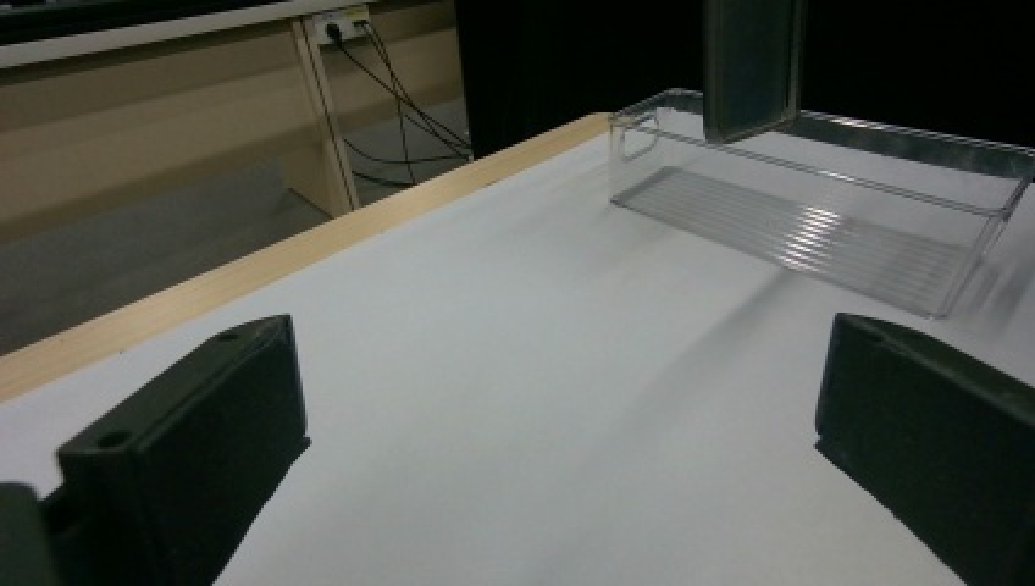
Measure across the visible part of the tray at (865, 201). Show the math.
Real size ≈ 25.6 cm
Opposite edges: (609, 169), (997, 235)
Apparent size = √((997 - 609)² + (235 - 169)²) = 394 px
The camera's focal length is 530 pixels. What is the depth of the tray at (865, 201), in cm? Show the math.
Depth = focal length × real size / apparent size = 530 × 25.6 / 394 = 34.4 cm
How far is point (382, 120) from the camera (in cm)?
172.6
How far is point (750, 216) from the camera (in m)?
0.417
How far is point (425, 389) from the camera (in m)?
0.301
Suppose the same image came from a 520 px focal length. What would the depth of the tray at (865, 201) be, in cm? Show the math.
Depth = focal length × real size / apparent size = 520 × 25.6 / 394 = 33.8 cm
